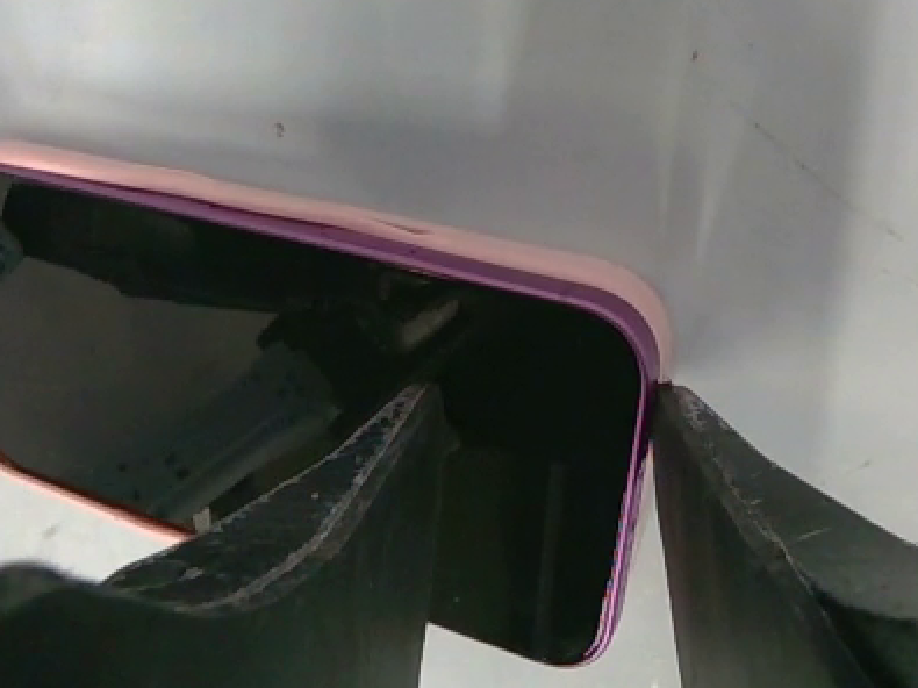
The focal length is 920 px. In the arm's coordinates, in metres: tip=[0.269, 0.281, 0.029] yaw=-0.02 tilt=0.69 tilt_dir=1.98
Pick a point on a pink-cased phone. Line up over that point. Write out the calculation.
Pink-cased phone: pixel (582, 282)
Where the gripper would land: (540, 384)
Error right in the picture ≈ 0.005 m
Error up in the picture ≈ 0.016 m
Picture right, in the arm's axes = (cos(yaw), sin(yaw)) = (cos(-0.02), sin(-0.02)) = (1.000, -0.020)
Picture up, in the arm's axes = (-sin(yaw), cos(yaw)) = (0.020, 1.000)
Move = error right × picture right + error up × picture up = 0.005 × (1.000, -0.020) + 0.016 × (0.020, 1.000) = (0.005, 0.016) m
Target = tip + move = (0.269, 0.281) + (0.005, 0.016) = (0.274, 0.297) m
Length of the move = √(0.005² + 0.016²) = 0.017 m
Lined up to begin with (within 0.02 m)? 0.017 < 0.02, so yes
